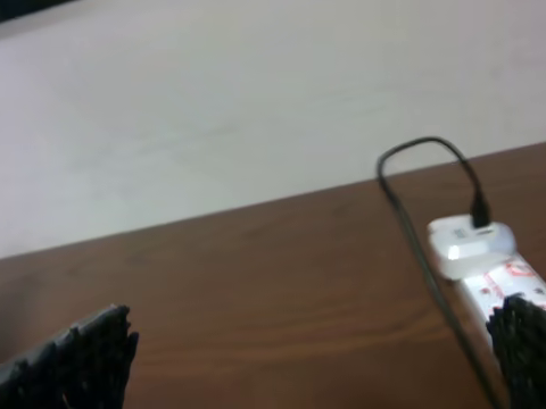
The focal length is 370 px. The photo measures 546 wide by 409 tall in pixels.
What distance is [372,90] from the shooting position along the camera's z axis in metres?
0.56

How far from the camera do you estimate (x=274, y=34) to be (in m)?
0.54

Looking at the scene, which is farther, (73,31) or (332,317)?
(73,31)

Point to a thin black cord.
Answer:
(431,140)

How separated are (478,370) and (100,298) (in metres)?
0.47

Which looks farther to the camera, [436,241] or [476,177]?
[476,177]

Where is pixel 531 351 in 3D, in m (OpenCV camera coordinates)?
(0.058, 0.033, 0.078)

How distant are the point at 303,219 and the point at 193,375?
27.5 centimetres

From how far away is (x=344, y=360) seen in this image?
31.3cm

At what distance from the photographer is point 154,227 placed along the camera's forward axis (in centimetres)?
69.1

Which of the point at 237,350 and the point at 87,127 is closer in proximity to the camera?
the point at 237,350

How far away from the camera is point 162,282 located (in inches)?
20.38

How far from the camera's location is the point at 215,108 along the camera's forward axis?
594 mm

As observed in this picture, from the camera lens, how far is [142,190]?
67.0 centimetres

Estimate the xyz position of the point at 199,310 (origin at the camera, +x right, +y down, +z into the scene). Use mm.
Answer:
(-84, 123, 437)

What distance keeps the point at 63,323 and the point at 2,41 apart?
1.394 feet

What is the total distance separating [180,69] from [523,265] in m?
0.52

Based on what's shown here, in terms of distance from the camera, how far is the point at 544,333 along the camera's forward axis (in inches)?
2.91
